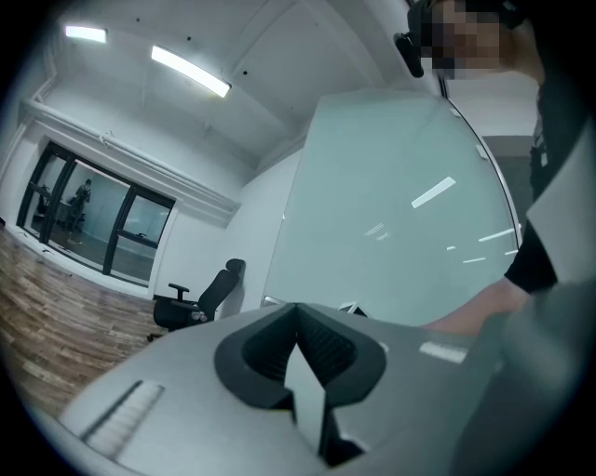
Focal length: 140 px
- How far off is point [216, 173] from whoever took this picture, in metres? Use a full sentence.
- The estimated depth of point [216, 173] from the camera is 2.298 metres.
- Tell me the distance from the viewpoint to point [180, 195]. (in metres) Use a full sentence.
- From where the picture was taken, point [180, 195] is about 1.978 metres away.
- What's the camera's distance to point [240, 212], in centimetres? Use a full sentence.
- From the viewpoint of this photo, point [240, 212] is 221.1 centimetres away.
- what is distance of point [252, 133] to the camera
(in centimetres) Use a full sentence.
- In camera coordinates, point [252, 133] has a depth of 225.6 centimetres.
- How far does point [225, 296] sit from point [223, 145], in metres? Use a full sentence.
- Going straight from point [223, 145] to point [225, 296] covers 2.821 metres.
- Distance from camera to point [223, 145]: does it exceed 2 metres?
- yes
